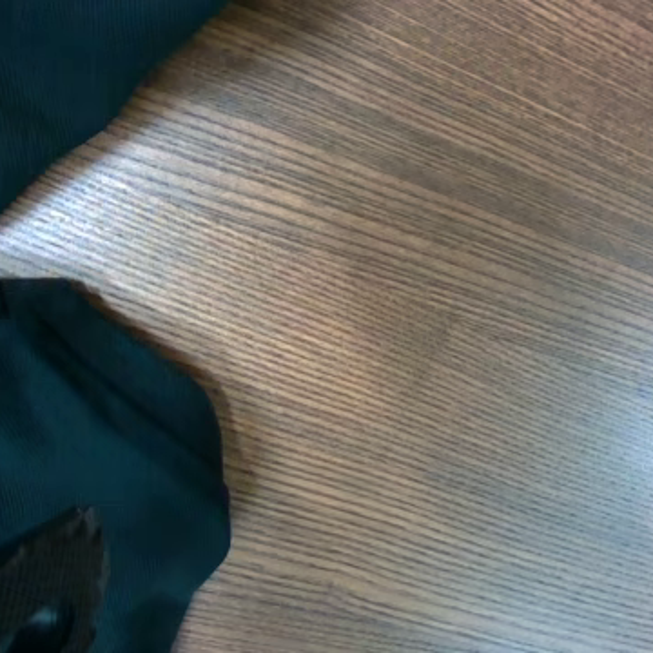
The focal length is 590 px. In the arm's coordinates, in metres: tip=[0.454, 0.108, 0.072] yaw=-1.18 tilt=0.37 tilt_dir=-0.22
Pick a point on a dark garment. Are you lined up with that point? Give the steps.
Dark garment: pixel (4, 416)
Spot straight below the gripper: (333, 398)
Gap right in the picture ≈ -0.080 m
Gap up in the picture ≈ 0.006 m, ignoring height (the point only appears below the landing spot because of the viewpoint)
Picture right, in the arm's axes = (cos(yaw), sin(yaw)) = (cos(-1.18), sin(-1.18)) = (0.381, -0.925)
Picture up, in the arm's axes = (-sin(yaw), cos(yaw)) = (0.925, 0.381)
Move = gap right × picture right + gap up × picture up = -0.080 × (0.381, -0.925) + 0.006 × (0.925, 0.381) = (-0.025, 0.076) m
Goal = tip + move = (0.454, 0.108) + (-0.025, 0.076) = (0.429, 0.184) m
Length of the move = √((-0.025)² + 0.076²) = 0.080 m
Lined up (within 0.02 m)? 0.080 ≥ 0.02, so no
